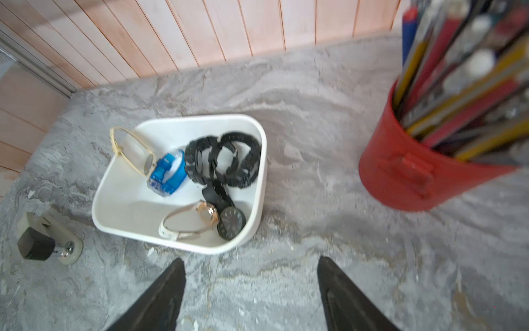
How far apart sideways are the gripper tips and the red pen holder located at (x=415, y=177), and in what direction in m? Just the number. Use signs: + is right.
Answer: +0.129
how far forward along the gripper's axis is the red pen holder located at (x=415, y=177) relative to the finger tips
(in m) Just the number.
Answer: 0.066
